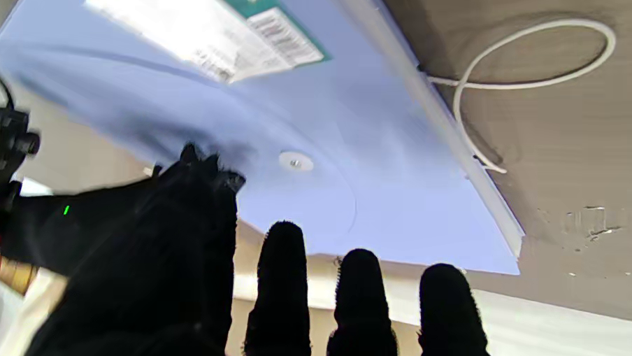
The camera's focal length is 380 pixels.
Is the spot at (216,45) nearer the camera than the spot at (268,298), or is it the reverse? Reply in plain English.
The spot at (268,298) is closest.
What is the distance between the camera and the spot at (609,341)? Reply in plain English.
Somewhere near 44.6 cm.
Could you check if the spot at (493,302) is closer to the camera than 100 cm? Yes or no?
yes
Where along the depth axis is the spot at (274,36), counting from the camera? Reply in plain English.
I'd say 14.6 cm.
